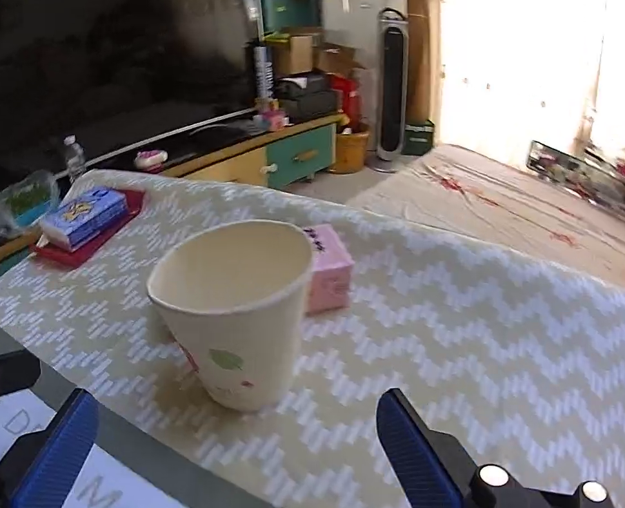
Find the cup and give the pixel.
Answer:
(232, 312)

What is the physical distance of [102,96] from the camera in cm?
133.7

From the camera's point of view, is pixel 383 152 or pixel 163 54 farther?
pixel 383 152

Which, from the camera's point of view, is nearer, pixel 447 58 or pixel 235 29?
pixel 235 29

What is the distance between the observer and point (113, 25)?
4.063 ft

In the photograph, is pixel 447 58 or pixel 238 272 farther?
pixel 447 58

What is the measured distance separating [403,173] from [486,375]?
5.786ft

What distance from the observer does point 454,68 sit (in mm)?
2388

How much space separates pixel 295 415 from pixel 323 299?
3.34 inches

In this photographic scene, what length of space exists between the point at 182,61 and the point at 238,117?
16.56 inches

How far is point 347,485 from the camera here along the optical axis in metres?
0.173

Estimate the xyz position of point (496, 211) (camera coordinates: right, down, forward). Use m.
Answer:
(0.821, -0.200, 1.617)

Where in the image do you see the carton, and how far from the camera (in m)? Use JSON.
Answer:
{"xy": [330, 267], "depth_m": 0.255}

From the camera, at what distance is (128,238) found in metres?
0.349

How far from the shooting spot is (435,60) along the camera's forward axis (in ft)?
7.814

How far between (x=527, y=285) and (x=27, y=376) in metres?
0.337

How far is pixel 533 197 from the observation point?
1785 millimetres

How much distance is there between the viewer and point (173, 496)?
16.0cm

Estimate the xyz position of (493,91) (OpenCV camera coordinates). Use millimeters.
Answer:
(1236, -1080, 2291)
